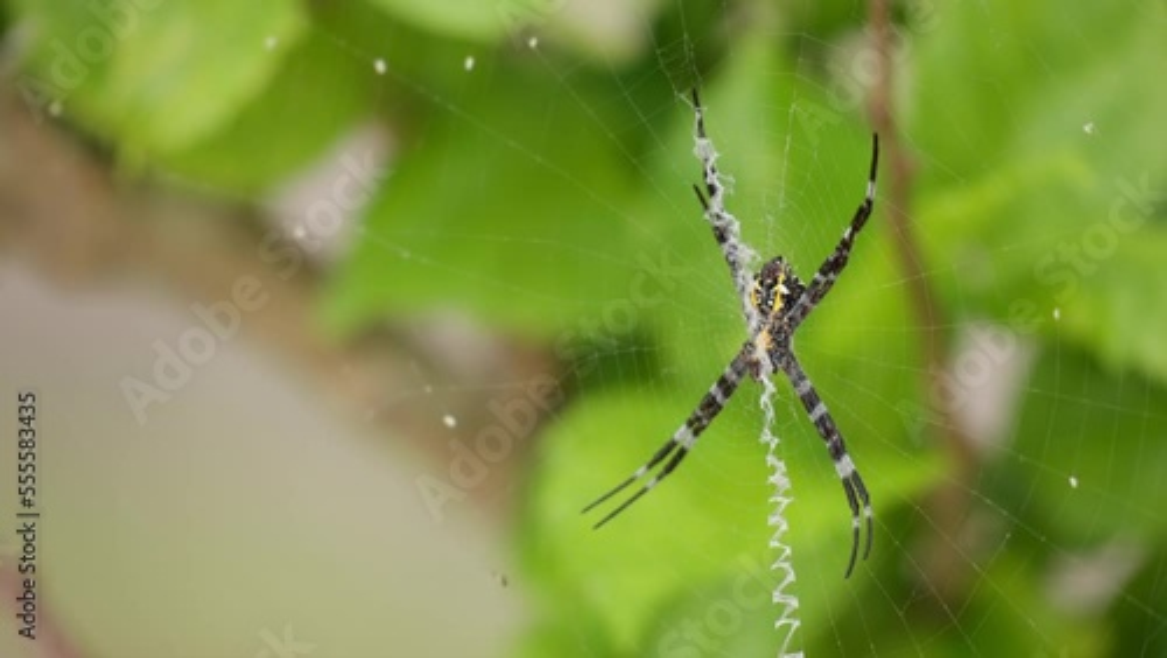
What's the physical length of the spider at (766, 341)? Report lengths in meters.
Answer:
~0.054 m
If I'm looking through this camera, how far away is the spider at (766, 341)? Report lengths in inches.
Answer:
~11.5 in
